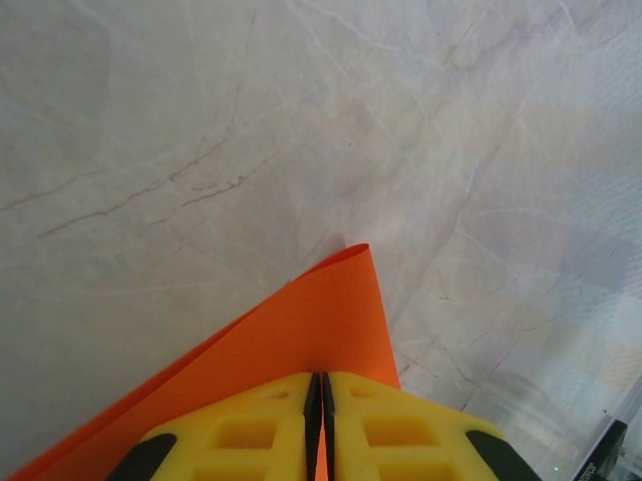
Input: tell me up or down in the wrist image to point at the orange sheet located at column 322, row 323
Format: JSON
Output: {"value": "up"}
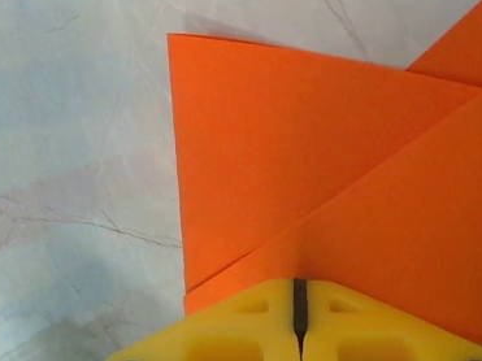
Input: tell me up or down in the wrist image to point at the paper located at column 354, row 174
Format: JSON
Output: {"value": "up"}
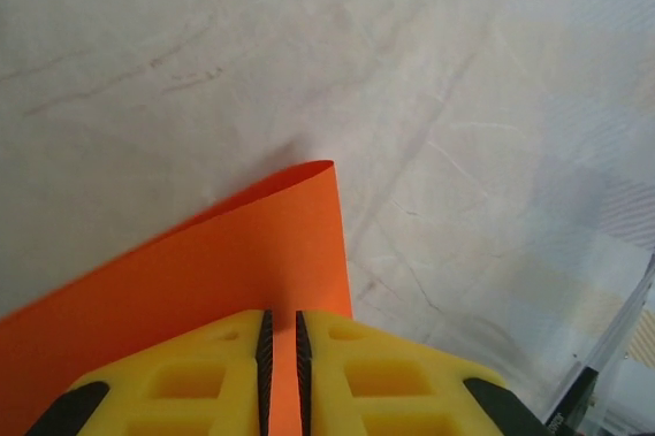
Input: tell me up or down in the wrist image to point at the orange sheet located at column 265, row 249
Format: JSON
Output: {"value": "up"}
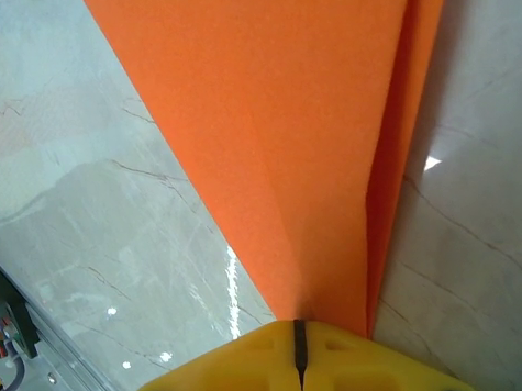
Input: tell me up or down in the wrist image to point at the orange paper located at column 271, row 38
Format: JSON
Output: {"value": "up"}
